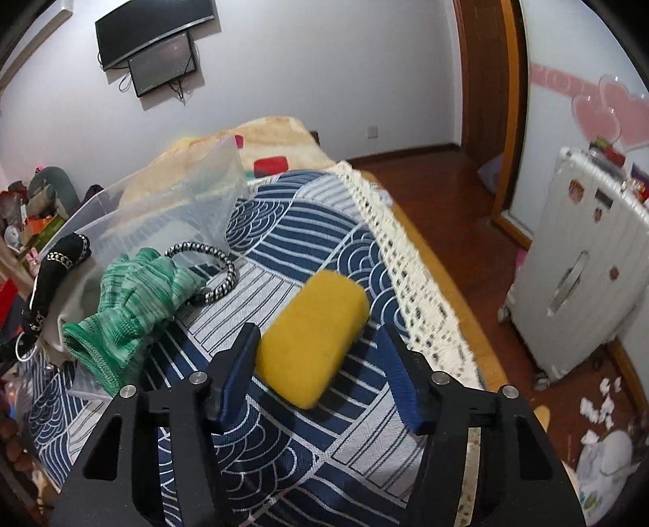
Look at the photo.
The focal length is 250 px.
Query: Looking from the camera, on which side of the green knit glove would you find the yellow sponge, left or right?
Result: right
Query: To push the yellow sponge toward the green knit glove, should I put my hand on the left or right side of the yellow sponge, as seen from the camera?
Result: right
